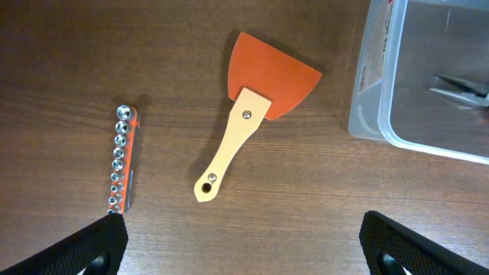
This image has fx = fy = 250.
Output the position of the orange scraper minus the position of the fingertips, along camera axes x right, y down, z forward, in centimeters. 3.0, -9.5, 16.8
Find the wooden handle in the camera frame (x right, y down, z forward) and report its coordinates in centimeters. 0.7, -3.4, 26.1
